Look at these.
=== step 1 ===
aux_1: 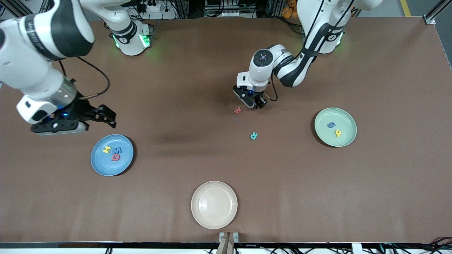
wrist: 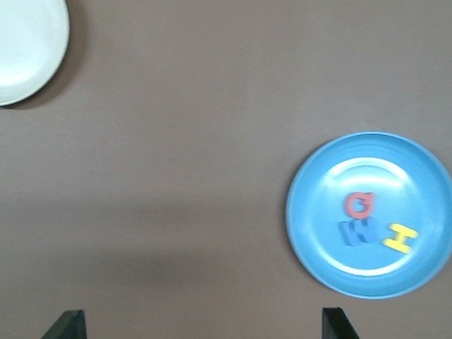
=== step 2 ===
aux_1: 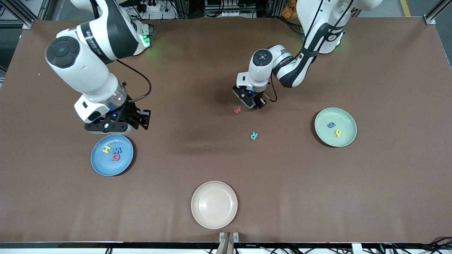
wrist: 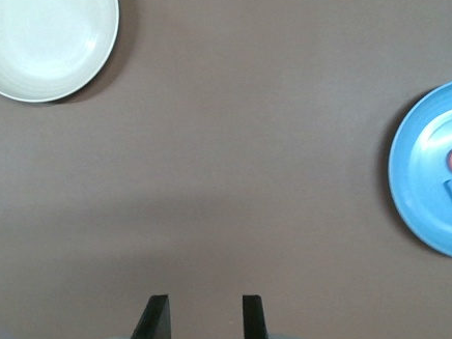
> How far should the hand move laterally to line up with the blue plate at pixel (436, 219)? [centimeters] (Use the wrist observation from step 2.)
24.2 cm to the right
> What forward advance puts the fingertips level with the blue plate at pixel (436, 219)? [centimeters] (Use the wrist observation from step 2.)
around 27.6 cm
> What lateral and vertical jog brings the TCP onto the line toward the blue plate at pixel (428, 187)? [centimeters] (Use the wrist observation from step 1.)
25.0 cm to the right, 0.1 cm up
